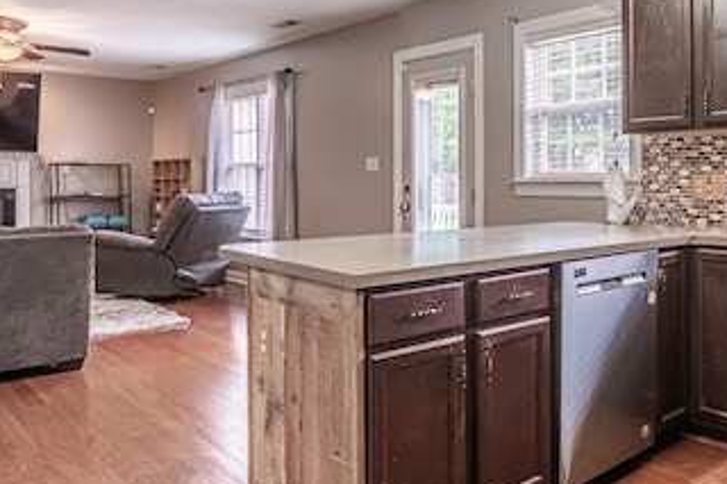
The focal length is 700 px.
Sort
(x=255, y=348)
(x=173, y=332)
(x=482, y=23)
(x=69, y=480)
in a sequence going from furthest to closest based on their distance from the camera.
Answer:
(x=173, y=332)
(x=482, y=23)
(x=69, y=480)
(x=255, y=348)

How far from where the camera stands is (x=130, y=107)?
976 centimetres

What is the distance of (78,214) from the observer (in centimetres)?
971

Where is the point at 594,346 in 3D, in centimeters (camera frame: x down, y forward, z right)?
(38, 252, 85)

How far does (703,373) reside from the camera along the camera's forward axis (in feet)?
9.55

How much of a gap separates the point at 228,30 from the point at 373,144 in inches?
71.4

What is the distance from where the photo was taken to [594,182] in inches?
155

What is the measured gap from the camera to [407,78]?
5.34 m

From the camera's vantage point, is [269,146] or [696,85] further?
[269,146]

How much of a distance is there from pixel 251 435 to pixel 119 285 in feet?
15.8

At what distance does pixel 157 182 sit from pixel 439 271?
8322 millimetres

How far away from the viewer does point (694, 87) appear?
10.1ft

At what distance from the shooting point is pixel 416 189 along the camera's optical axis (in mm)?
5356

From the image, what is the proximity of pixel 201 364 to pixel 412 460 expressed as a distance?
108 inches

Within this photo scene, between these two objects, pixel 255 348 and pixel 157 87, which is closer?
pixel 255 348

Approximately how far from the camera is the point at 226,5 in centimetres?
549

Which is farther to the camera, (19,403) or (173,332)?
(173,332)

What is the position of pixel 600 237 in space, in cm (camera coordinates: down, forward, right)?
(-2, 278, 98)

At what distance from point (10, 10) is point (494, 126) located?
399 centimetres

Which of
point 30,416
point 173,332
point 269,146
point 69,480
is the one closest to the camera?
point 69,480

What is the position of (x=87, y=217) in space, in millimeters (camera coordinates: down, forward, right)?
(-364, 9658, -3477)

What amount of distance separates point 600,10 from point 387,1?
6.13 feet

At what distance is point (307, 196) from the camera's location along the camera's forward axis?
21.8 ft
